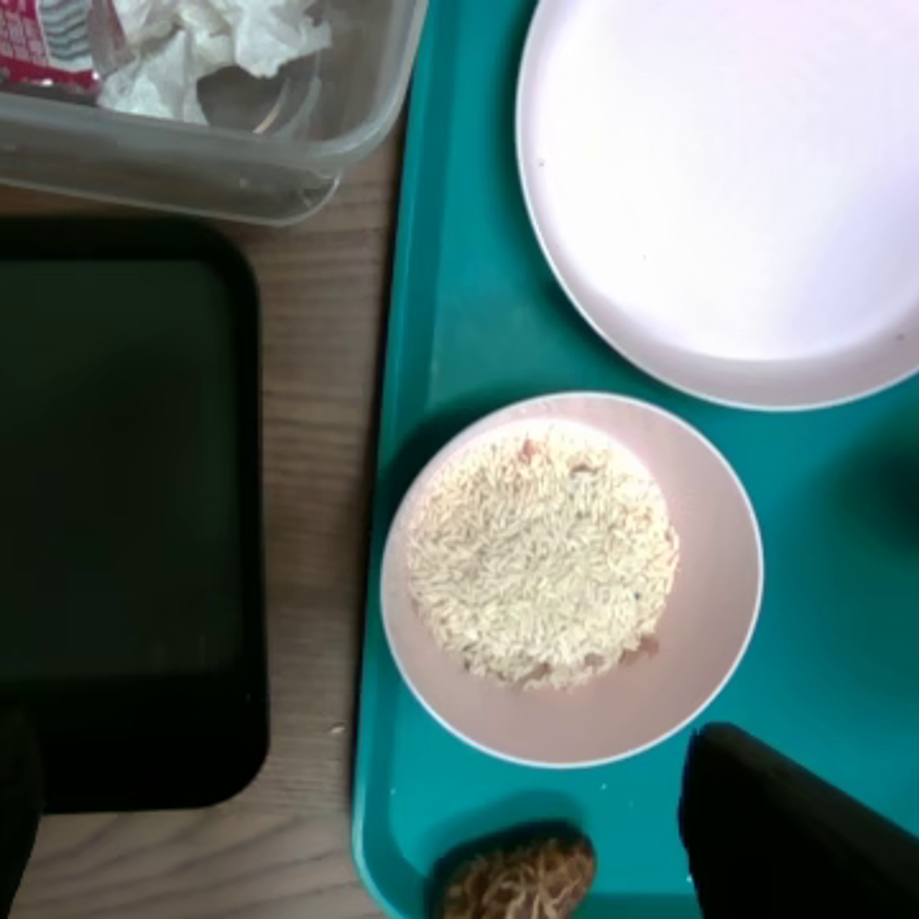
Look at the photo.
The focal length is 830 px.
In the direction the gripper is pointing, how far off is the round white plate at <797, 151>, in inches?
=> about 9.1 in
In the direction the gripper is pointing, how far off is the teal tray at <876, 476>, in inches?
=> about 8.0 in
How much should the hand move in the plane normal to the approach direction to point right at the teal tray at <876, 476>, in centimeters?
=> right 19.1 cm, then down 6.7 cm
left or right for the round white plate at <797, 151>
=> right
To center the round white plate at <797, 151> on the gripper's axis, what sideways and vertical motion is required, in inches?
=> right 5.9 in, then up 1.7 in
